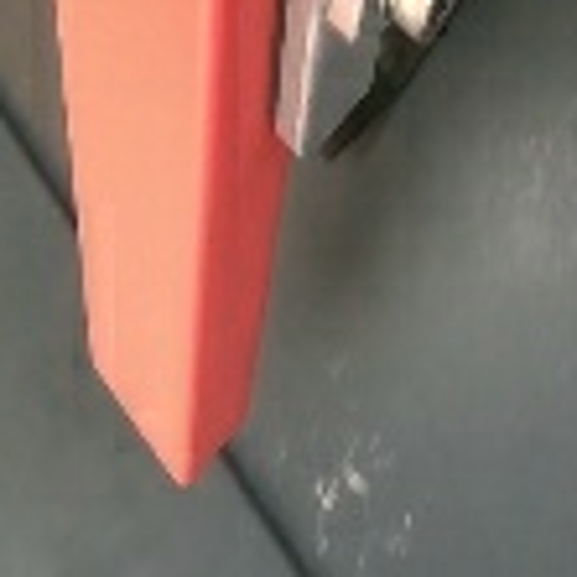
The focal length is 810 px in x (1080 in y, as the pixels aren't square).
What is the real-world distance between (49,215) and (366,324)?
6.46 inches

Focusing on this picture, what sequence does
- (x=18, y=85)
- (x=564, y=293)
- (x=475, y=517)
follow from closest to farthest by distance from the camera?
(x=564, y=293) < (x=475, y=517) < (x=18, y=85)

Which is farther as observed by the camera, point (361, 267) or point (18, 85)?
point (18, 85)

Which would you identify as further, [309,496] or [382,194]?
[309,496]

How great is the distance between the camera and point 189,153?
130mm

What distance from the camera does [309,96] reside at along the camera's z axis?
0.123 m

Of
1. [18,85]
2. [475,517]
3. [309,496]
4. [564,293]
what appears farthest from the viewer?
[18,85]

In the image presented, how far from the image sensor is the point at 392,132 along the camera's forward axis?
349mm

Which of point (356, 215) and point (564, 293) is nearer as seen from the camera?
point (564, 293)

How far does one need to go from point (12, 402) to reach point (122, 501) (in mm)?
62

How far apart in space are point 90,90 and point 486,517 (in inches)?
10.21

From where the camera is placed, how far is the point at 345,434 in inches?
14.71

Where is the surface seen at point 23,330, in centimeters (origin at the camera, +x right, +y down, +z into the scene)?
(-12.8, 1.5, 38.3)

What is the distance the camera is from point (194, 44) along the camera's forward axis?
0.114 meters

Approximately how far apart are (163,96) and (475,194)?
0.766ft

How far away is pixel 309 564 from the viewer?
387 millimetres

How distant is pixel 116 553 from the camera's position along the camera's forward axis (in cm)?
36.4

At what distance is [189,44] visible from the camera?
0.377ft

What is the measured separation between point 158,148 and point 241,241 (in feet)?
0.087

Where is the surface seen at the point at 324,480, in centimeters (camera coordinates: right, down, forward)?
(1.5, 6.4, 38.0)

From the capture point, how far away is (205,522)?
1.235 ft

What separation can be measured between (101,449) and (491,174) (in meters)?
0.194

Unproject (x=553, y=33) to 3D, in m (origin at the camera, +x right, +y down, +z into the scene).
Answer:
(0.102, -0.075, 0.322)
